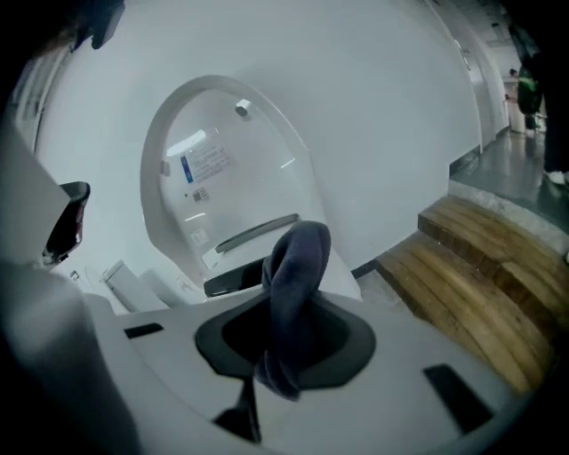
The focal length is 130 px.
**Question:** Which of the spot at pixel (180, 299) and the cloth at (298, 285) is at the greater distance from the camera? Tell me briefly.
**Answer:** The spot at pixel (180, 299) is the farther one.

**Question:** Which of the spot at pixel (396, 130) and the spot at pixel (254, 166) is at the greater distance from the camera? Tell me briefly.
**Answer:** The spot at pixel (396, 130) is the farther one.

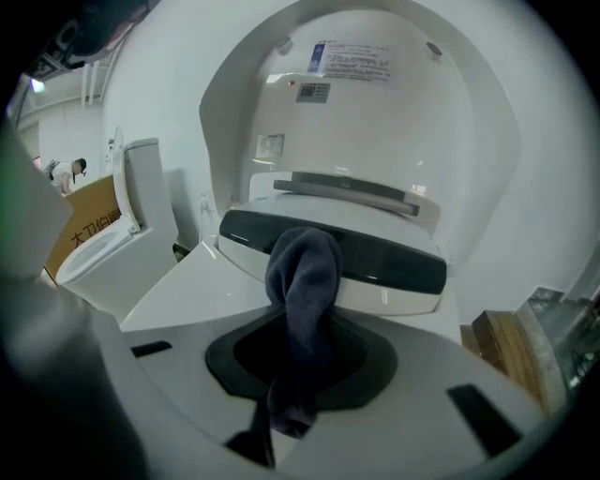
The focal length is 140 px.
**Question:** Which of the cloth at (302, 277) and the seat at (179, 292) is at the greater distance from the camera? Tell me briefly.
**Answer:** The seat is the farther one.

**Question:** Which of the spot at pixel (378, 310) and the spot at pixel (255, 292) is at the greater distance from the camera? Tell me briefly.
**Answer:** The spot at pixel (255, 292) is the farther one.

